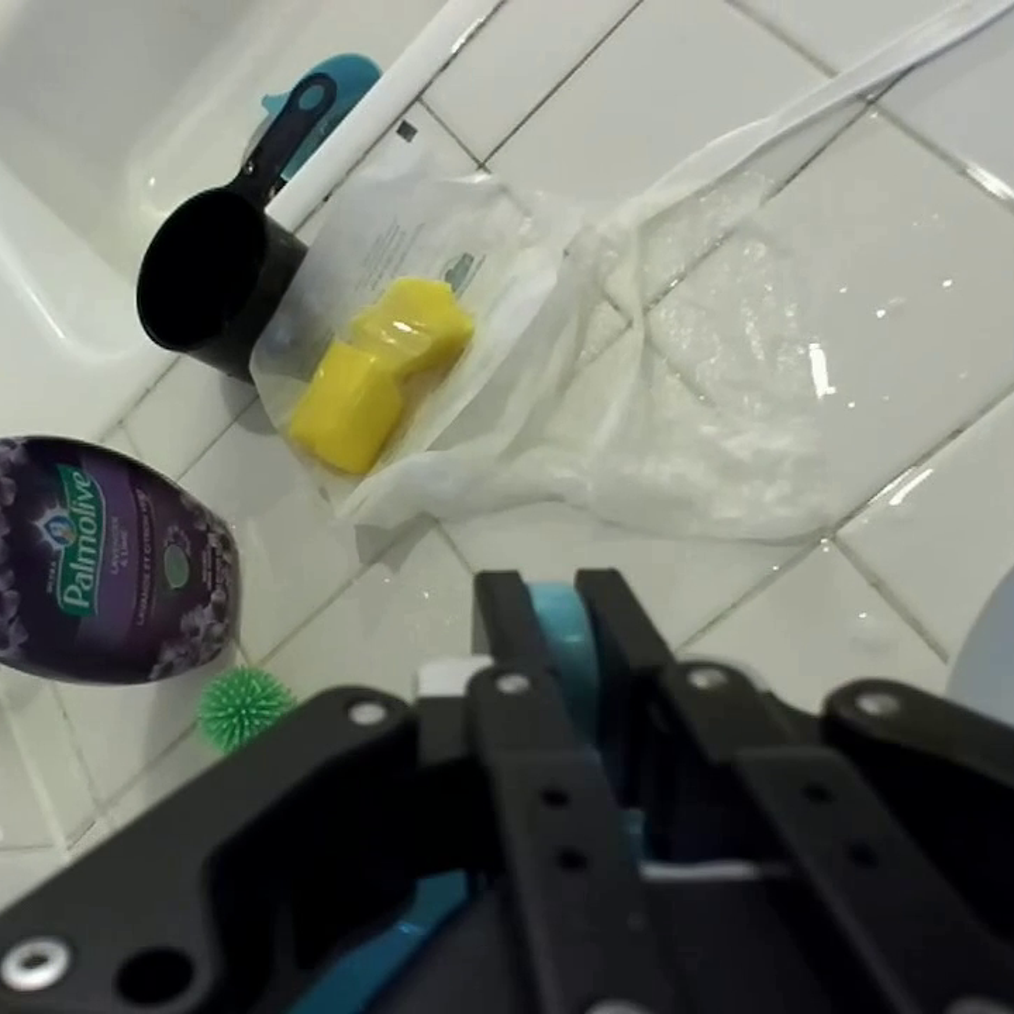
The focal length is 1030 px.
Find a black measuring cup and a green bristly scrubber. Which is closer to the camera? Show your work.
Black measuring cup: pixel (224, 258), depth ≈ 47.8 cm
Green bristly scrubber: pixel (242, 706), depth ≈ 43.4 cm
Comparison: 43.4 < 47.8
Closer: green bristly scrubber
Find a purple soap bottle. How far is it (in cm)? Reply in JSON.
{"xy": [17, 537], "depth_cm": 38.3}
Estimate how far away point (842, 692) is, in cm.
12.6
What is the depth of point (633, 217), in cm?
41.4
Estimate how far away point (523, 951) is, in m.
0.077
